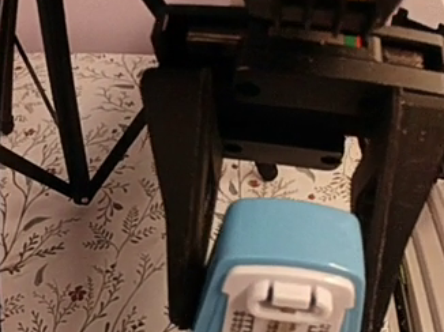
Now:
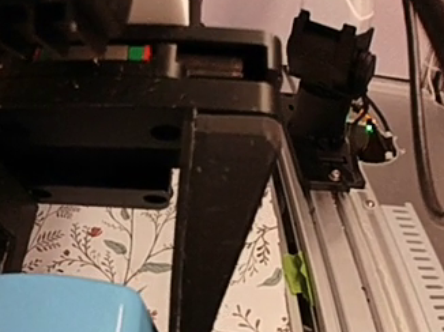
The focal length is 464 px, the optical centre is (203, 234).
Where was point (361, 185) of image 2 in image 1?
out of view
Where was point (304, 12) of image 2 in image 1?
[402, 11]
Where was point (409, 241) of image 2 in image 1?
out of view
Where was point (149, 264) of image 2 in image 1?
hidden
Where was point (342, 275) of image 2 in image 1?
[431, 257]
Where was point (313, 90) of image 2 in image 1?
hidden
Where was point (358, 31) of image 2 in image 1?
out of view
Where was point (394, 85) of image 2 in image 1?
out of view
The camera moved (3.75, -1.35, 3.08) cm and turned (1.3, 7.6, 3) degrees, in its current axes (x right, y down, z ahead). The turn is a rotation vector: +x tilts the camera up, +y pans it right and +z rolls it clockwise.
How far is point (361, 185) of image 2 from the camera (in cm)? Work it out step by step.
Match in image 1: out of view, so can't triangulate
Depth by eye ≈ 45.6 cm
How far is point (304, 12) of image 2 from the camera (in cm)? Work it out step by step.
Match in image 1: (402, 11)
Lens distortion: too large to triangulate
Depth by eye ≈ 40.0 cm
